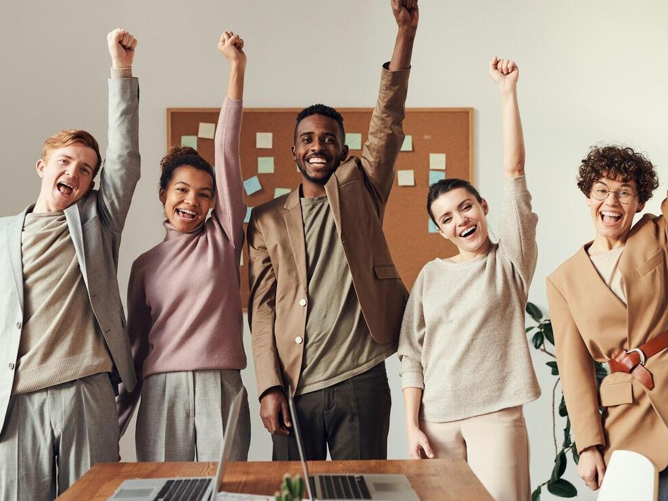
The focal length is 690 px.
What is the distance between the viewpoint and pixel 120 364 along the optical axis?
6.64ft

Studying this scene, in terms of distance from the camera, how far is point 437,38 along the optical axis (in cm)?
349

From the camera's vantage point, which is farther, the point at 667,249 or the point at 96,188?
the point at 96,188

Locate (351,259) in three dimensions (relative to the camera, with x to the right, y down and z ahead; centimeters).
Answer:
(5, 3, 213)

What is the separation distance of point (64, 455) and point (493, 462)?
45.4 inches

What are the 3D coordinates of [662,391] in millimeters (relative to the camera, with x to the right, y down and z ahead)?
(847, 364, 1779)

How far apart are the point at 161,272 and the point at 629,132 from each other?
252 cm

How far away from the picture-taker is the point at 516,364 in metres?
1.87

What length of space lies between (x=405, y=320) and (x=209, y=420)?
643 mm

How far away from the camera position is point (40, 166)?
214 centimetres

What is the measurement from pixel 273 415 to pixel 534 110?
2202mm

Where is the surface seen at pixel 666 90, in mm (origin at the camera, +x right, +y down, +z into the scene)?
(1683, -810, 3490)

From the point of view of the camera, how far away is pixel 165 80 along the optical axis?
347cm

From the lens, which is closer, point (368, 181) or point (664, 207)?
point (664, 207)

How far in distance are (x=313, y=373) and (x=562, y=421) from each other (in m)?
1.85

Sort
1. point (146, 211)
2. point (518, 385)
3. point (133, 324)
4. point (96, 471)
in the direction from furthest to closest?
point (146, 211) > point (133, 324) > point (518, 385) > point (96, 471)

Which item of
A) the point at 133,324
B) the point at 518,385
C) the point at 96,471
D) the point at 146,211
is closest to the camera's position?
the point at 96,471

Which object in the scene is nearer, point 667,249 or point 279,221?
point 667,249

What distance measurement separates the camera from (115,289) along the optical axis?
6.85ft

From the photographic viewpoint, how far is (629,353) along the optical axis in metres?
1.82

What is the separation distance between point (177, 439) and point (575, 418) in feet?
3.73

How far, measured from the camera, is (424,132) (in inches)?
136

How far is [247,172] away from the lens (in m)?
3.45
